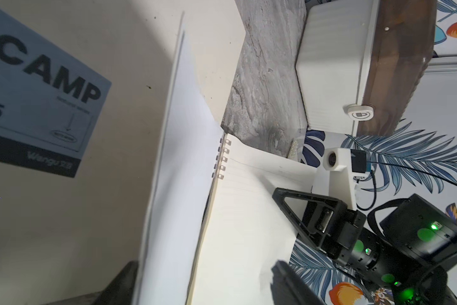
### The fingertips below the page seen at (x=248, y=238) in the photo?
yes

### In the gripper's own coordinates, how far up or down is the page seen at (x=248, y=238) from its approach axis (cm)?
15.7 cm down

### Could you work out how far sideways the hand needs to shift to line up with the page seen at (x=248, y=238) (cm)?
5.7 cm right

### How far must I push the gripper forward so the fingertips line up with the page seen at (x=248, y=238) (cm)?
16.4 cm

